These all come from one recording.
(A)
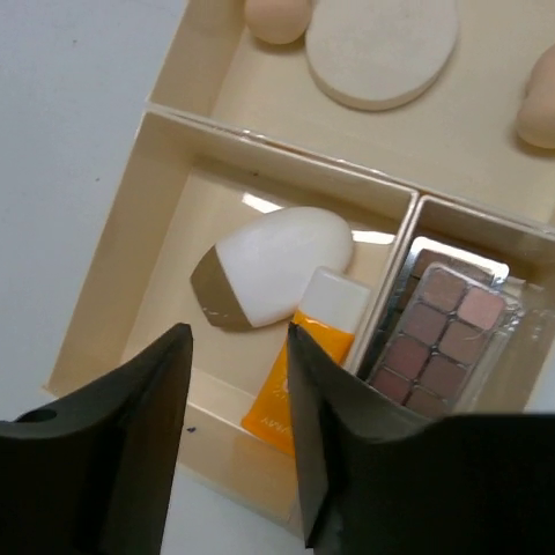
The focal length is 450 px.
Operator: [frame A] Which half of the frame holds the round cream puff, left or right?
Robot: right
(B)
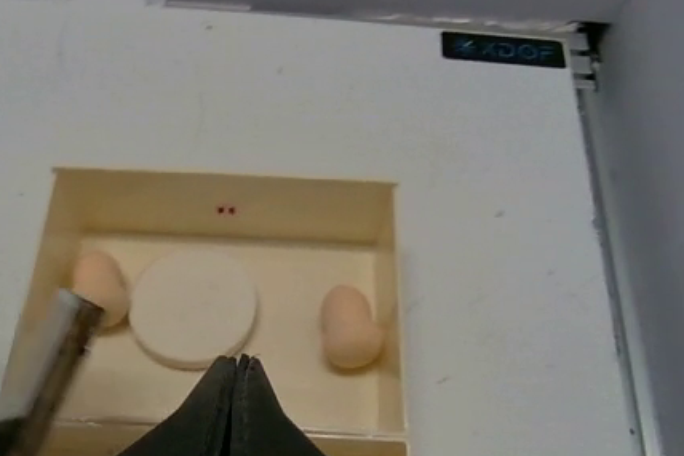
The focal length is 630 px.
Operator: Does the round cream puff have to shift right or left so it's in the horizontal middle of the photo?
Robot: right
